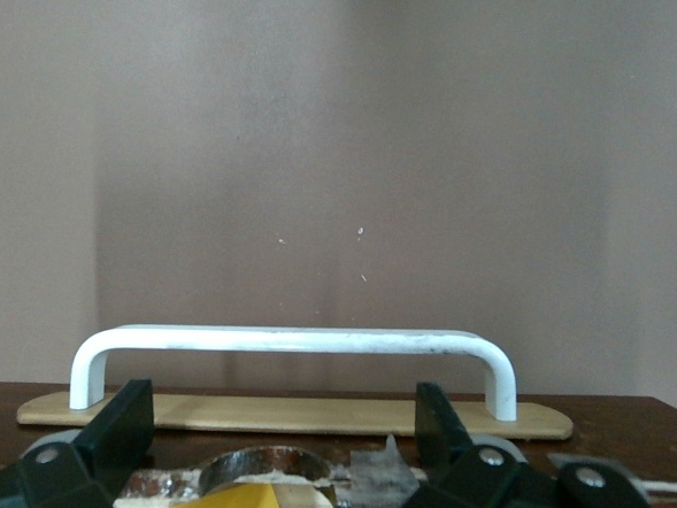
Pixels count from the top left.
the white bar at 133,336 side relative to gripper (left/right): left
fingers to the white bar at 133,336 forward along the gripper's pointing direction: 0.02 metres
